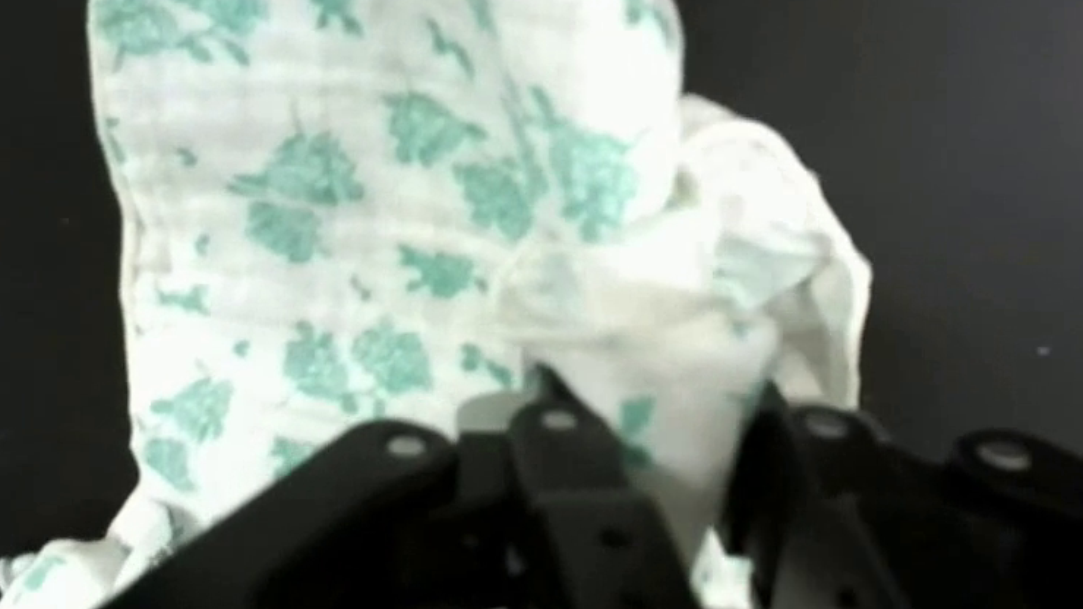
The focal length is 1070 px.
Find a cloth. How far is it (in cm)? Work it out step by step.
Position in the image: (441, 204)
Endpoints: (120, 204), (859, 329)
Size in pixels = sqrt((859 - 120)^2 + (329 - 204)^2) = 749 px
Physical size ≈ 11.8 cm
Depth = focal length * physical size / size in pixels = 1070 * 11.8 / 749 = 16.9 cm
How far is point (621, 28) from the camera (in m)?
0.139
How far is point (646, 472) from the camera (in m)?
0.135
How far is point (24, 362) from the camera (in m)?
0.204
